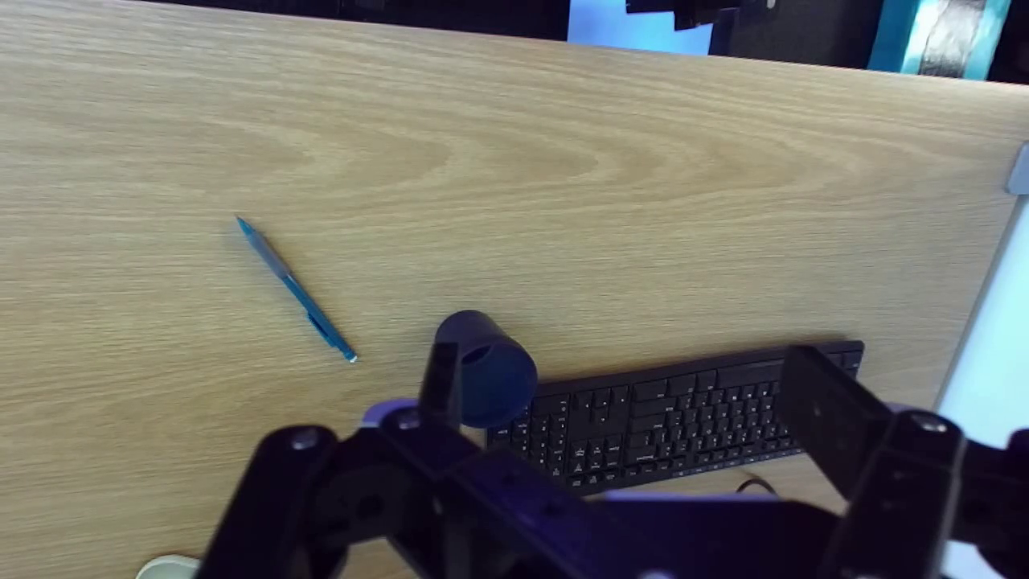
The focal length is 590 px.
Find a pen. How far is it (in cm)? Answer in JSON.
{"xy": [319, 320], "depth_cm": 46.2}
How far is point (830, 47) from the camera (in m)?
0.676
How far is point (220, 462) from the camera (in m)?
0.496
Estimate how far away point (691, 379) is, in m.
0.579
